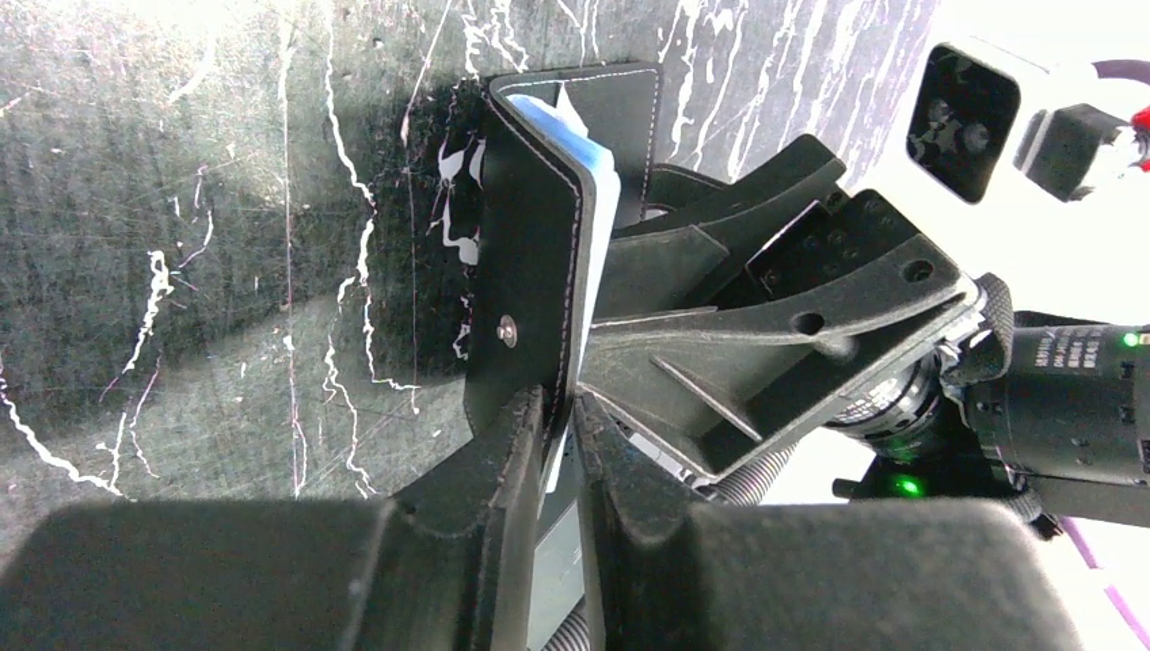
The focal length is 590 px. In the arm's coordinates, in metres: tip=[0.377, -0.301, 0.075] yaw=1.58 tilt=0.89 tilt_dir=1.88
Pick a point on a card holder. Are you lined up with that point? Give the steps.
Card holder: at (529, 285)
Going straight down, the gripper lands at: (407, 312)
Offset right in the image ≈ 0.009 m
Offset up in the image ≈ 0.023 m
Image right, in the arm's axes = (cos(yaw), sin(yaw)) = (cos(1.58), sin(1.58)) = (-0.009, 1.000)
Image up, in the arm's axes = (-sin(yaw), cos(yaw)) = (-1.000, -0.009)
Move = offset right × image right + offset up × image up = 0.009 × (-0.009, 1.000) + 0.023 × (-1.000, -0.009) = (-0.023, 0.009) m
Target = tip + move = (0.377, -0.301) + (-0.023, 0.009) = (0.354, -0.292) m
Length of the move = √((-0.023)² + 0.009²) = 0.025 m
Lined up (within 0.02 m)? 0.025 ≥ 0.02, so no
